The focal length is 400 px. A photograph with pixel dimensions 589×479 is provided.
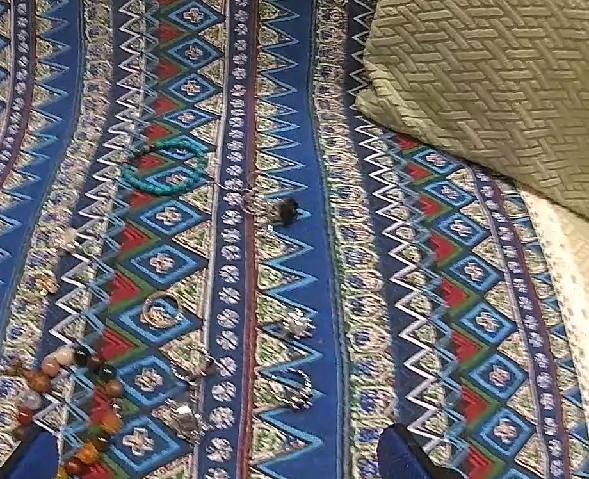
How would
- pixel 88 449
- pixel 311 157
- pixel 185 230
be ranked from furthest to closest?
pixel 311 157 > pixel 185 230 > pixel 88 449

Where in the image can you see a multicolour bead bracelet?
[72,401]

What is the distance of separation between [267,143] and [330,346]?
17.1 cm

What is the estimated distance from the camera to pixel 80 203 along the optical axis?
258 mm

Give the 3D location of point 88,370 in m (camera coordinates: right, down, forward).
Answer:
(-0.114, 0.071, 0.188)

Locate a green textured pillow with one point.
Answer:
(530, 49)

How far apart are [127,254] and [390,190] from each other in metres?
0.195

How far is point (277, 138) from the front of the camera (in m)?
0.317

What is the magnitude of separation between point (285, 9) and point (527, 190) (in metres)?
0.272

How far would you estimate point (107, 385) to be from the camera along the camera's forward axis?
179mm

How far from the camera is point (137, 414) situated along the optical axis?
0.179 m

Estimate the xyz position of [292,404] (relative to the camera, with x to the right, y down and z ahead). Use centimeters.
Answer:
(0.1, 8.5, 19.3)

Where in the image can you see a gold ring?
[160, 308]

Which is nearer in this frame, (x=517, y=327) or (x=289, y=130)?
(x=517, y=327)

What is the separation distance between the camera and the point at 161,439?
0.172 m

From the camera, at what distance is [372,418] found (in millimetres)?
193

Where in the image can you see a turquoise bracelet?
(166, 166)

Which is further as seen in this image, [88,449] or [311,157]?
[311,157]

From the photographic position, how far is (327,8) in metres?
0.325

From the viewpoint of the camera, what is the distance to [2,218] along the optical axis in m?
0.245

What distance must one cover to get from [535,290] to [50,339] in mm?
339
